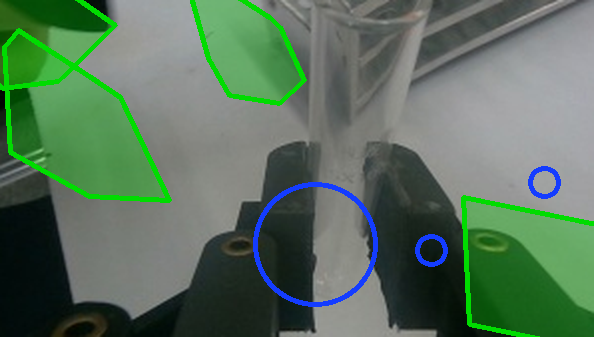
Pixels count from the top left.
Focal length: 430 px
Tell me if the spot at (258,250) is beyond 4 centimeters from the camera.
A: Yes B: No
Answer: A
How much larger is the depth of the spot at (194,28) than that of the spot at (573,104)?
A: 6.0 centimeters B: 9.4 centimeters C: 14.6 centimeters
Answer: B
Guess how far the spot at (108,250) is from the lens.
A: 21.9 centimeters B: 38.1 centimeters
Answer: A
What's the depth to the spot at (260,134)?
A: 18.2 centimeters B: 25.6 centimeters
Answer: B
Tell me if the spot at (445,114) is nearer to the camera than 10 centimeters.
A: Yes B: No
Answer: B
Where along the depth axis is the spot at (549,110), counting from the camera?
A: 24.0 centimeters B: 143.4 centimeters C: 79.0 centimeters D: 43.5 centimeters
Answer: A
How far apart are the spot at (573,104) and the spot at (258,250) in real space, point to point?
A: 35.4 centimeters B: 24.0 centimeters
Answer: B
